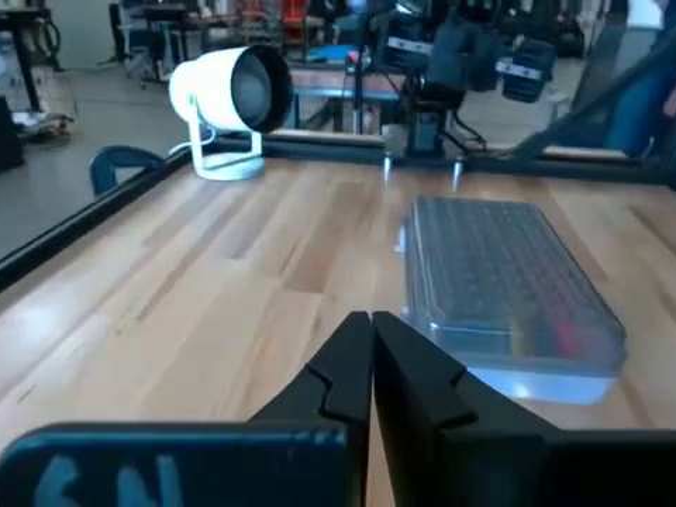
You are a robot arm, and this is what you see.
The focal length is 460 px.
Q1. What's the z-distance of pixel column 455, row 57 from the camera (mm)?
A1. 489 mm

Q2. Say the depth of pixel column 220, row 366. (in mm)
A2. 325 mm

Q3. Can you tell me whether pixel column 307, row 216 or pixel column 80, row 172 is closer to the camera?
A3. pixel column 307, row 216

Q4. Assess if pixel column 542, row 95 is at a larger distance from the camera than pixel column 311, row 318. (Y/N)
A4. Y

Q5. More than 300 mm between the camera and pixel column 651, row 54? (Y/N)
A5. Y

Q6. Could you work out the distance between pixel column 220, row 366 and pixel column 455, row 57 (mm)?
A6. 395 mm

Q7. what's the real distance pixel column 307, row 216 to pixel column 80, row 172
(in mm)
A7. 3220 mm

